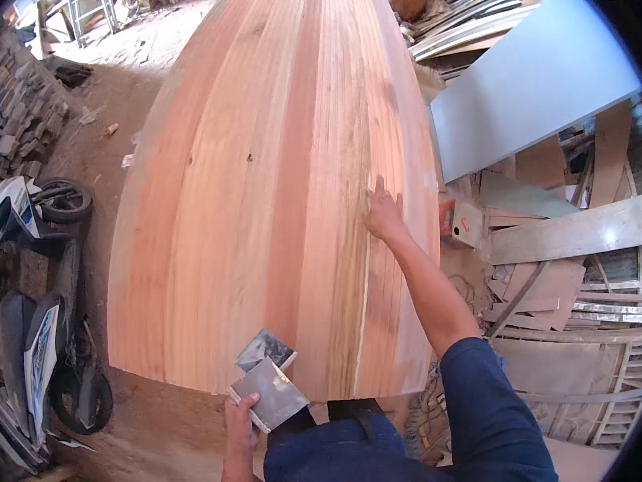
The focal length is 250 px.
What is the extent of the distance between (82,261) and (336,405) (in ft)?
4.64

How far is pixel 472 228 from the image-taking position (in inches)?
46.50

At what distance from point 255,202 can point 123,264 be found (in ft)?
1.19

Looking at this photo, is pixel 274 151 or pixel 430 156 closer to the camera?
pixel 274 151

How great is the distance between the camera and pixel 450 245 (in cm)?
127.2

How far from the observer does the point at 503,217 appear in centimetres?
139.3

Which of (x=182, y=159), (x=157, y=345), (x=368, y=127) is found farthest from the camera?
(x=368, y=127)

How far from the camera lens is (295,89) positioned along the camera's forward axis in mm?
603

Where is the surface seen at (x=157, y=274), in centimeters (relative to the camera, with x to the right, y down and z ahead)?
(-36.8, 7.4, 46.8)

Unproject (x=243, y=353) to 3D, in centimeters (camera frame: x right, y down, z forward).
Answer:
(-13.0, 19.3, 37.9)

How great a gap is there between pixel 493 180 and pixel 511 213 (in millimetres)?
268

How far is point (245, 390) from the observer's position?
0.36 m

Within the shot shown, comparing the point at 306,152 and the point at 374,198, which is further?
the point at 306,152

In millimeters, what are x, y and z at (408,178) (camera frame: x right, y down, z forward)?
(237, -166, 621)

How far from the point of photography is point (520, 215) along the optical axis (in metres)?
1.31

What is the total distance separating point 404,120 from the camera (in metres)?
0.66

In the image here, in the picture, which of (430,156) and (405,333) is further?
(430,156)

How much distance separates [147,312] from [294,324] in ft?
1.14

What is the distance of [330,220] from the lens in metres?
0.57

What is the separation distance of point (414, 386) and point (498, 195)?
1519 mm

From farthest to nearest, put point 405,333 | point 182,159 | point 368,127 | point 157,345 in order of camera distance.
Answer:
point 368,127 → point 405,333 → point 182,159 → point 157,345

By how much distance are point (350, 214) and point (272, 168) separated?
21.3 centimetres

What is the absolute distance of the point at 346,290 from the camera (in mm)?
548
